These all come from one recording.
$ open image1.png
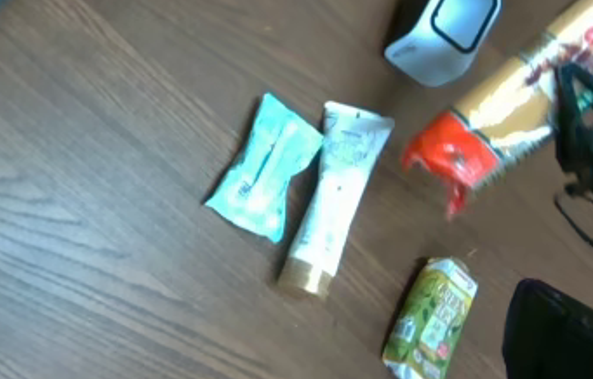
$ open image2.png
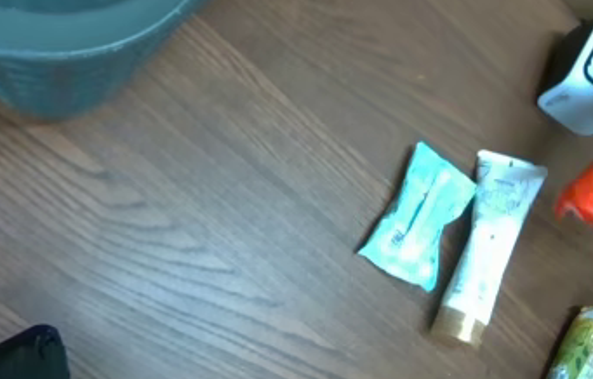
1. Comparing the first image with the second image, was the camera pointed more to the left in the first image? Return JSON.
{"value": "no"}
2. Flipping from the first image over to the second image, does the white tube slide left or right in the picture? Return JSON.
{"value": "right"}
